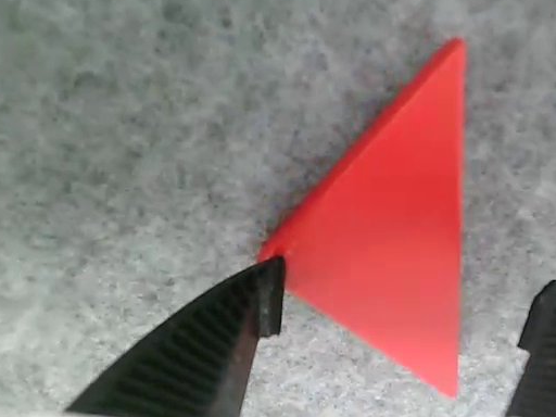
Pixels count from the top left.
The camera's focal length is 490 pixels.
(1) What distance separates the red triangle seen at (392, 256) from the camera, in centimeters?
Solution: 12.1
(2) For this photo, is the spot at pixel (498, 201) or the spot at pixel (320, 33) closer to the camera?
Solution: spot at pixel (320, 33)
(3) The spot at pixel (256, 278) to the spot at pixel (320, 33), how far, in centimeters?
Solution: 5.4
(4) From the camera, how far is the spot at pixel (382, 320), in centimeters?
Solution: 13.3
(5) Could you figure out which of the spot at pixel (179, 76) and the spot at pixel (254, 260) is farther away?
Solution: spot at pixel (254, 260)
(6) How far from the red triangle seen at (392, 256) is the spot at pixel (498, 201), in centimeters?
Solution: 2.9
